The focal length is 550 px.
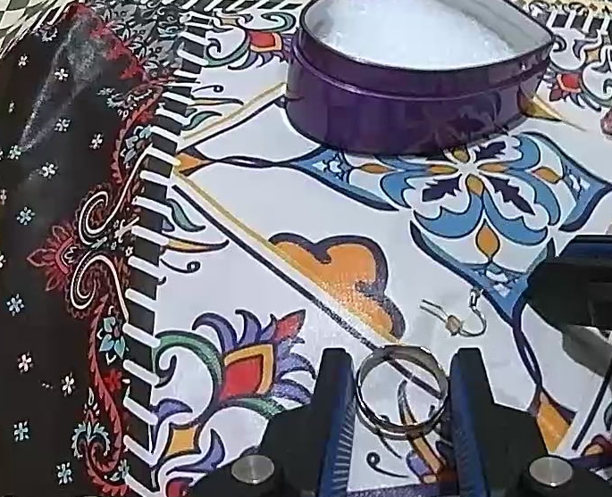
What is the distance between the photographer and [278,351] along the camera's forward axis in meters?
0.133

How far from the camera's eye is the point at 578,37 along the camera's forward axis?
0.229 meters

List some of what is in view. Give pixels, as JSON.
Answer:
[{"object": "silver ring", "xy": [401, 393]}]

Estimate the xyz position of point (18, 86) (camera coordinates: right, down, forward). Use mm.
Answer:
(-136, -71, 222)

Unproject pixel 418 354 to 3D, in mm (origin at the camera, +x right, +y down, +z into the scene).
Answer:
(27, 26, 129)

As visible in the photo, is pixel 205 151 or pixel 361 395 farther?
pixel 205 151

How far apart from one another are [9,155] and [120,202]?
65 millimetres

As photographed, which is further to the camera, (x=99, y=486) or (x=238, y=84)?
(x=238, y=84)

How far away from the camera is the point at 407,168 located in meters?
0.176

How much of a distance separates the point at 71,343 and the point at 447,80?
14.1 cm

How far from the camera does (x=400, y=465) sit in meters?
0.113

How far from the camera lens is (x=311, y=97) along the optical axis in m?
0.171

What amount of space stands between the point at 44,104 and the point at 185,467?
0.509 ft

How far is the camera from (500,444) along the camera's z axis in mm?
84

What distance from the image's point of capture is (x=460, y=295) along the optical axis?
14.0 cm

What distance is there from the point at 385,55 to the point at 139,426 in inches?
5.54

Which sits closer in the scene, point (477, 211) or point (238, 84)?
point (477, 211)

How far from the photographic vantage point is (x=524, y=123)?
7.83 inches
